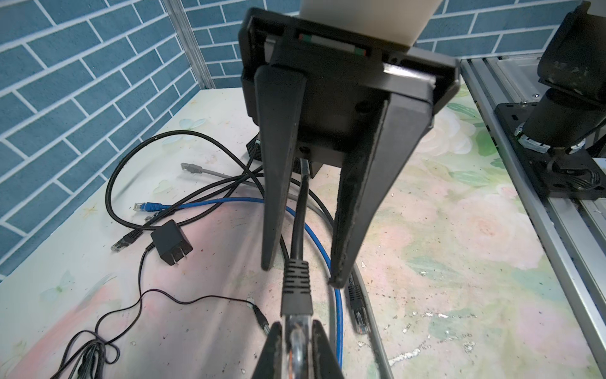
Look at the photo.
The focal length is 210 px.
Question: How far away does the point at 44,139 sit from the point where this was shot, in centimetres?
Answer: The point at 44,139 sits about 38 centimetres away.

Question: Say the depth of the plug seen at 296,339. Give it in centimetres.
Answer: 8 centimetres from the camera.

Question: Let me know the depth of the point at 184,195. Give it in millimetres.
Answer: Roughly 381 millimetres.

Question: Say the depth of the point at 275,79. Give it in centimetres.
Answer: It's roughly 9 centimetres from the lens.

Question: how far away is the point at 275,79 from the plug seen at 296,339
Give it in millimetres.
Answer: About 96 millimetres, straight-line.

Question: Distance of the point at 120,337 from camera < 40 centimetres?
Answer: yes

